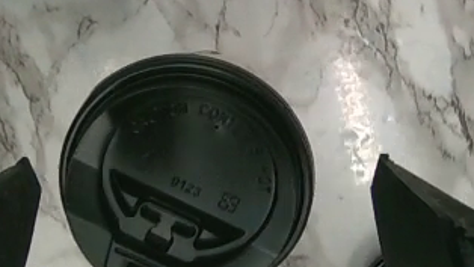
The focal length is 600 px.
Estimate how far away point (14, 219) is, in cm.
13.3
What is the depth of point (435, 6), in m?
0.295
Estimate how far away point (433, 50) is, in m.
0.300
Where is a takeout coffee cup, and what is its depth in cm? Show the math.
Pixel: (187, 178)
Opposite edges: (72, 123), (300, 237)
Size in pixels = √((300 − 72)² + (237 − 123)²) = 255 px
True size ≈ 8.6 cm
Distance = focal length × true size ÷ size in pixels = 600 × 8.6 ÷ 255 = 20.2 cm
